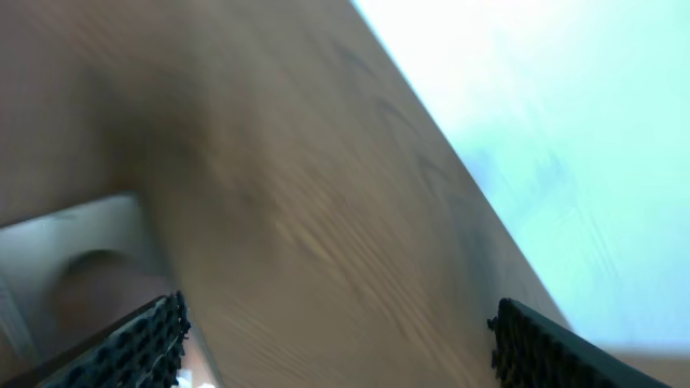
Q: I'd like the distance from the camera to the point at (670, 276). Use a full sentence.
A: From where the picture was taken, the point at (670, 276) is about 69.9 centimeters away.
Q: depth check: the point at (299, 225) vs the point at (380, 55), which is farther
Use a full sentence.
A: Out of the point at (299, 225) and the point at (380, 55), the one further from the camera is the point at (380, 55).
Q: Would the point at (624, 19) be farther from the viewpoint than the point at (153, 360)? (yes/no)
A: yes
